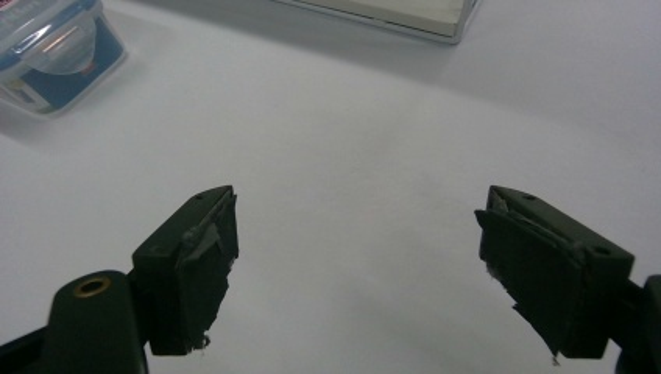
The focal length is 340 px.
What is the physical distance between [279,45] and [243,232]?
5.88 inches

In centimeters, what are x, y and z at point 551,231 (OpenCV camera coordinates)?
(4.8, 1.0, 7.3)

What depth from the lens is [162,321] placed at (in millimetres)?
67

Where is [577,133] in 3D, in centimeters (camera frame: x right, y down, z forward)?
(14.1, -3.1, 19.2)

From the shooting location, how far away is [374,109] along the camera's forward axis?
213 mm

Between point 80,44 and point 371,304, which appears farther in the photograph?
point 80,44

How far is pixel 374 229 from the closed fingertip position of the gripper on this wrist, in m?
0.065

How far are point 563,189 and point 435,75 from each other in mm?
103

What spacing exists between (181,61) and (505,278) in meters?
0.260

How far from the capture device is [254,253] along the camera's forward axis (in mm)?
173

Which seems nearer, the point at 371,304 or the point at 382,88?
the point at 371,304

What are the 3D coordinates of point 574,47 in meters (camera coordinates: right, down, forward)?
(0.164, -0.094, 0.226)

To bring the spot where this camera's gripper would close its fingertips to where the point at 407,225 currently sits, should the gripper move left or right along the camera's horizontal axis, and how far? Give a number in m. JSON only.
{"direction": "right", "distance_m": 0.031}

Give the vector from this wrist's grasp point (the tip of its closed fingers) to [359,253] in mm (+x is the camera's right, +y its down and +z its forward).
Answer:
(6, 26, 56)

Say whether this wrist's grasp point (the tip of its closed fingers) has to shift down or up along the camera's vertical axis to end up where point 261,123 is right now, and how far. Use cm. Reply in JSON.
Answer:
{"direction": "up", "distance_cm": 4.6}

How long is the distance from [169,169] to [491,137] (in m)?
0.192

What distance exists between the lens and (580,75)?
21.3 centimetres

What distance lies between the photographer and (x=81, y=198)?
0.199 m

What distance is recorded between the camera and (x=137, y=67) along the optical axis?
0.840ft

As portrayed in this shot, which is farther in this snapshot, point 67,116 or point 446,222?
point 67,116

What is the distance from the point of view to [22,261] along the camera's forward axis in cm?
18.2

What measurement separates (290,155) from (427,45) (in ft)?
0.421

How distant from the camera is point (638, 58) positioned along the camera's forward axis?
21.6 centimetres

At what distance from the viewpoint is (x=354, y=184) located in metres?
0.188

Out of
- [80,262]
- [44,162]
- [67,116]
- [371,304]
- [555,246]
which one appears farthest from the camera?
[67,116]

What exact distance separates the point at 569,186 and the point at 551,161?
0.017 meters

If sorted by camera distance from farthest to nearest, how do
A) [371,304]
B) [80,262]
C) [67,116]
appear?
[67,116]
[80,262]
[371,304]
